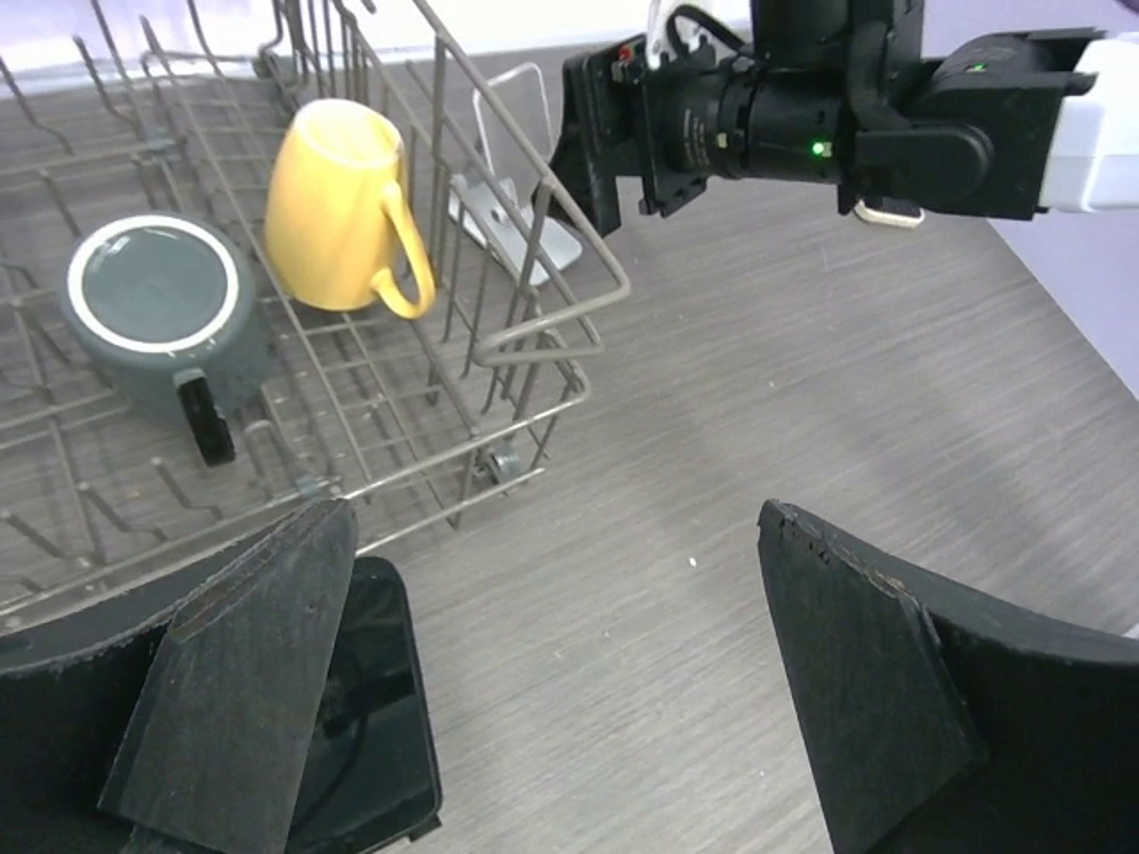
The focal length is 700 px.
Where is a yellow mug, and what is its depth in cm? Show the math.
Location: (339, 217)
Edge pixels: (312, 101), (360, 306)
Size in pixels = sqrt((360 - 312)^2 + (306 - 101)^2) = 211 px
Physical size: about 11.9 cm
Depth = focal length * physical size / size in pixels = 700 * 11.9 / 211 = 39.5 cm
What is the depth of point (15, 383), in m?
0.407
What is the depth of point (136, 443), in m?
0.414
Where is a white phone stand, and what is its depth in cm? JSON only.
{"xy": [520, 88], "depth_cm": 47.9}
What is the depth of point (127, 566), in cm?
38.5
